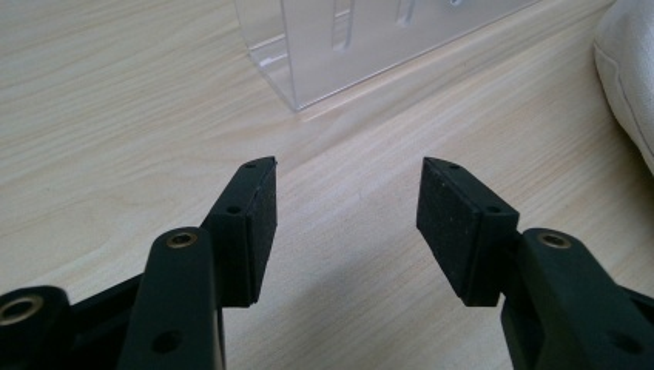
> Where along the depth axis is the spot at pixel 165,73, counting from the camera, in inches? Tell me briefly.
Its depth is about 8.1in.
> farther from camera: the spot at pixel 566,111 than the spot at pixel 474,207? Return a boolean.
true
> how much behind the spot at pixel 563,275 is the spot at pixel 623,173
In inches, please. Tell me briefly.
Estimated 3.9in.
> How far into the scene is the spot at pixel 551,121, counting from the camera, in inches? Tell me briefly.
Around 7.0in.
